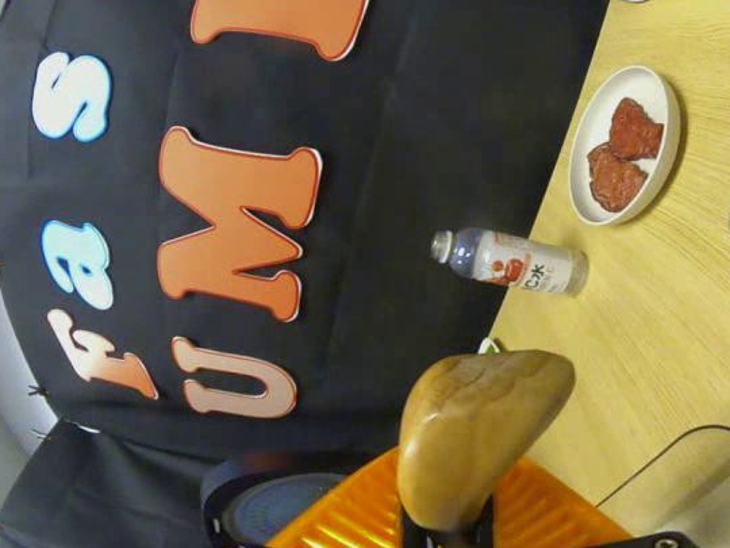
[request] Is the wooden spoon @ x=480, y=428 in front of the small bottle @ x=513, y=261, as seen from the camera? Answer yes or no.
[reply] Yes
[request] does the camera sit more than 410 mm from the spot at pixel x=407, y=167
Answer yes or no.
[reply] Yes
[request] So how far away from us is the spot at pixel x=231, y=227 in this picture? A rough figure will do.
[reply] 76 cm
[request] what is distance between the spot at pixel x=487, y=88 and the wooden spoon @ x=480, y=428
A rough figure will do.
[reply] 67 cm
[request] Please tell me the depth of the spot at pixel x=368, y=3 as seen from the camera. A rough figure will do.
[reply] 56 cm
